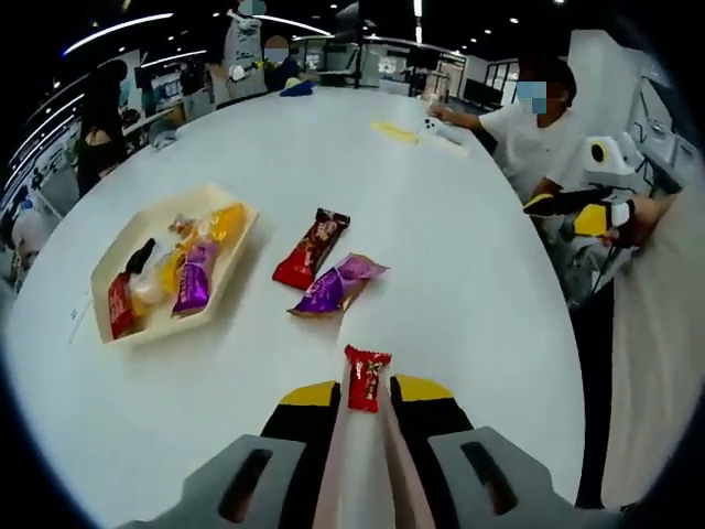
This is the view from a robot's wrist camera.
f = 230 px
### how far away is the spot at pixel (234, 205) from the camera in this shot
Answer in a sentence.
Measured from the camera, the spot at pixel (234, 205) is 0.205 m away.

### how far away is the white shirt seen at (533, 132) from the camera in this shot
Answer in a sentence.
Measured from the camera, the white shirt seen at (533, 132) is 0.515 m away.

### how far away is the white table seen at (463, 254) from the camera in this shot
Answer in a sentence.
Measured from the camera, the white table seen at (463, 254) is 0.242 m away.

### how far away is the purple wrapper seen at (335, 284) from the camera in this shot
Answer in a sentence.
Measured from the camera, the purple wrapper seen at (335, 284) is 0.173 m away.

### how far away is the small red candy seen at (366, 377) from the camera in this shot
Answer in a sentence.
Measured from the camera, the small red candy seen at (366, 377) is 0.144 m away.

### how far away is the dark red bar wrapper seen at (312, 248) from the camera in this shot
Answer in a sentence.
Measured from the camera, the dark red bar wrapper seen at (312, 248) is 0.204 m away.

